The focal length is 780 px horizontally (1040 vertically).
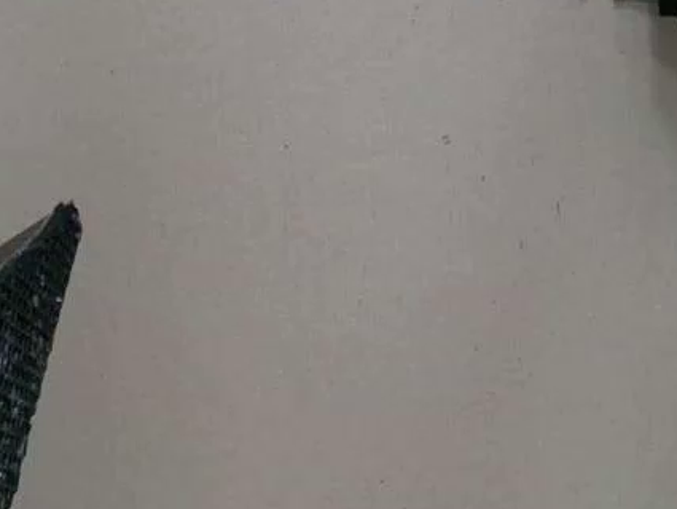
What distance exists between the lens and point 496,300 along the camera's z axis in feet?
1.805

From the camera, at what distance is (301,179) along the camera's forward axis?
541 millimetres

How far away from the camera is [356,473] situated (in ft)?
1.955

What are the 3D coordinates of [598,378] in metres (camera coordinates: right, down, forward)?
(0.184, 0.065, 0.558)

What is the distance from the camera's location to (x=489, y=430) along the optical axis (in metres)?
0.576

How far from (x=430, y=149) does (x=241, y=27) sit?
0.143 m

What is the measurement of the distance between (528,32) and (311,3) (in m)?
0.143

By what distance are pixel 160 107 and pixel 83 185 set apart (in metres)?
0.074

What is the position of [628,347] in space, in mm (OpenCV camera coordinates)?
(203, 48, 550)

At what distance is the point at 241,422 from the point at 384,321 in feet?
0.411

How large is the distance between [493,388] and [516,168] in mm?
123

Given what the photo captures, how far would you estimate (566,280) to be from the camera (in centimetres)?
54.2

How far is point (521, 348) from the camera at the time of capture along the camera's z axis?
55.8cm

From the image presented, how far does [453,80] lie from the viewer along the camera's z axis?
1.685 feet

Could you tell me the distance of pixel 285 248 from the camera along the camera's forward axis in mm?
555

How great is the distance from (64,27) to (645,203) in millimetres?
408

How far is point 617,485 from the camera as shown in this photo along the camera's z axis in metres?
0.578

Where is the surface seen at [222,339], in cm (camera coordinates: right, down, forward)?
(-8.5, 4.6, 57.8)
